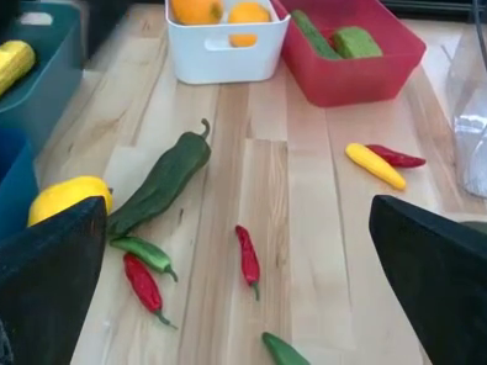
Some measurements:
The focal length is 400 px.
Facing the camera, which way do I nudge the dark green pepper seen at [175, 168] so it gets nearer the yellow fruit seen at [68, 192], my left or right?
right

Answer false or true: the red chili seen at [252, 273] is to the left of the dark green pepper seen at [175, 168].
false

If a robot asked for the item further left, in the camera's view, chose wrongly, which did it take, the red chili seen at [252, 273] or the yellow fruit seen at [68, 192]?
the red chili

